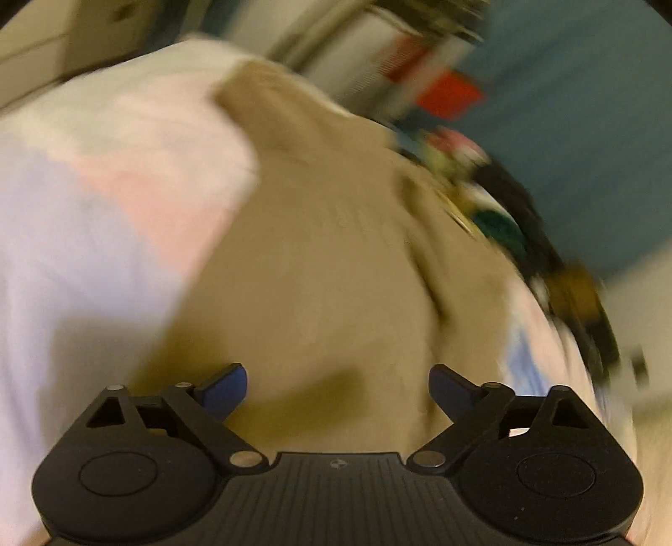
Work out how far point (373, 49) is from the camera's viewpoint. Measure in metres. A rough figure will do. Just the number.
1.17
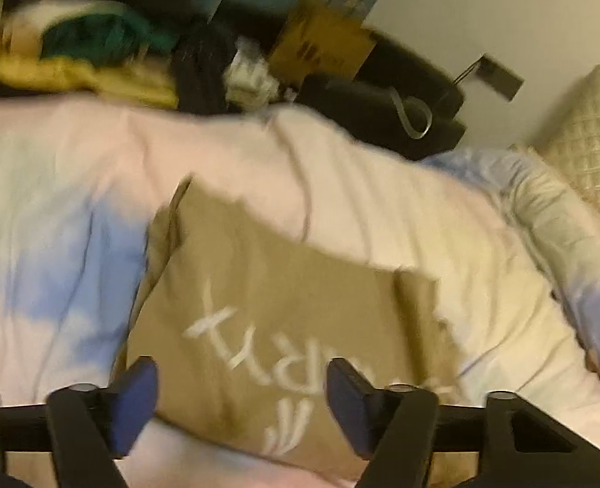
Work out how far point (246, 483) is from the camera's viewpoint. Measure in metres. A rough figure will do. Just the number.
0.23
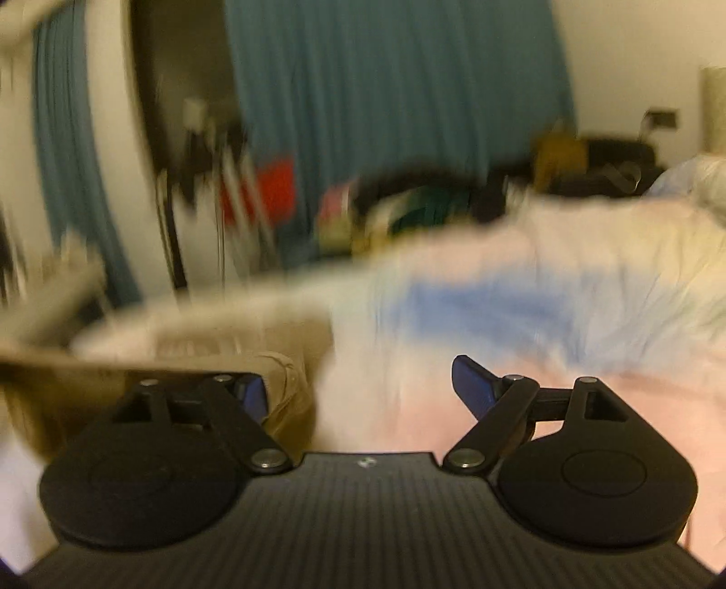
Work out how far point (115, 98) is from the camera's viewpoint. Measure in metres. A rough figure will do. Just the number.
1.29
